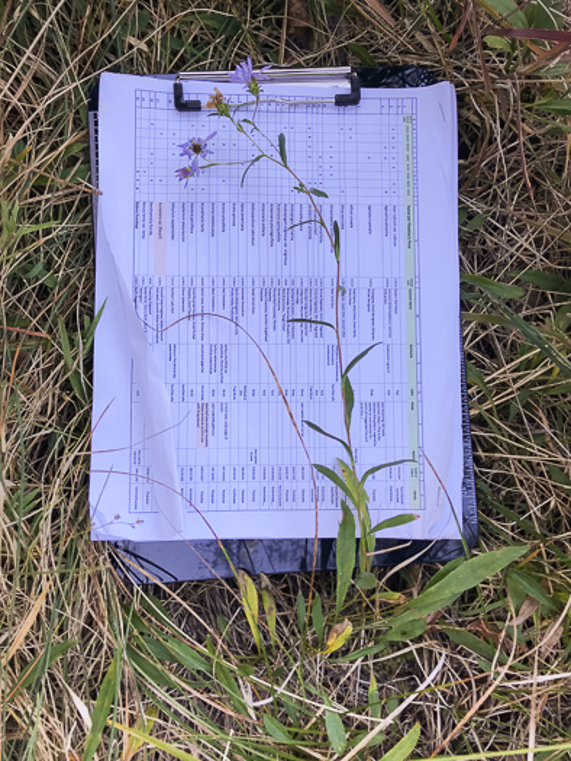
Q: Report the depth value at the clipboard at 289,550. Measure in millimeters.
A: 654 mm
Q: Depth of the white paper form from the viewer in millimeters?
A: 657 mm
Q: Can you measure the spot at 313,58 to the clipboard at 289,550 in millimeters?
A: 304 mm
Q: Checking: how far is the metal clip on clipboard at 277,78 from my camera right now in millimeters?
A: 660 mm
